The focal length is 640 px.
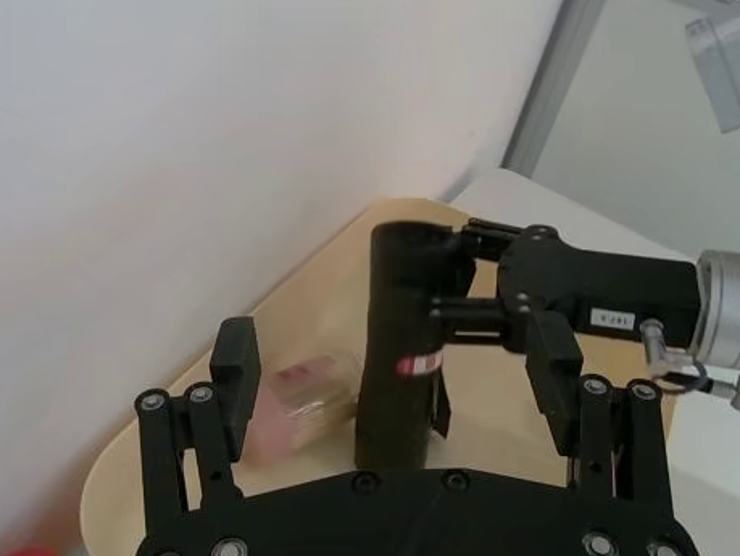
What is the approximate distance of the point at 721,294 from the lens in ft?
0.904

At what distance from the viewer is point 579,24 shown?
0.676 metres

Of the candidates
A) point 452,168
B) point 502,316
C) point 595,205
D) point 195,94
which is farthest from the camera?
point 595,205

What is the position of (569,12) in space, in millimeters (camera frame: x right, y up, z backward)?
(214, 285, -674)

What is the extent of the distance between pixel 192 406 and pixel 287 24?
0.199m

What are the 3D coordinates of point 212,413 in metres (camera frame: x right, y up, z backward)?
(-0.036, -0.031, -0.145)

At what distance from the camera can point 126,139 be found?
233mm

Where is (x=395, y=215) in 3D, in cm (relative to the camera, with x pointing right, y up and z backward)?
(2.1, 5.1, -51.2)

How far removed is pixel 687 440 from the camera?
497mm

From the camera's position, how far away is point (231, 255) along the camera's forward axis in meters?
0.339

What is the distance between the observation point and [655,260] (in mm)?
305

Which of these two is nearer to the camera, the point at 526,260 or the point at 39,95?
the point at 39,95

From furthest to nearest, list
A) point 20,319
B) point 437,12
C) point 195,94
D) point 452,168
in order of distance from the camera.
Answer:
point 452,168, point 437,12, point 195,94, point 20,319

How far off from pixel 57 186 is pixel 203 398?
0.370 feet

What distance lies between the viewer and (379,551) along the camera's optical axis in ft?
0.331

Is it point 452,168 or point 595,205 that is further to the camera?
point 595,205

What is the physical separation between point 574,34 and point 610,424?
644mm

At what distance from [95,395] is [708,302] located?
27.9 centimetres

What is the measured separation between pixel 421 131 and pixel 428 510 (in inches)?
16.52

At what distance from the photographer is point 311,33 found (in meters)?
0.304

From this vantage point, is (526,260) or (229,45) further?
(526,260)

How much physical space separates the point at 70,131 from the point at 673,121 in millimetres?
658

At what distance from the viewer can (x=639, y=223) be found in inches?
30.10
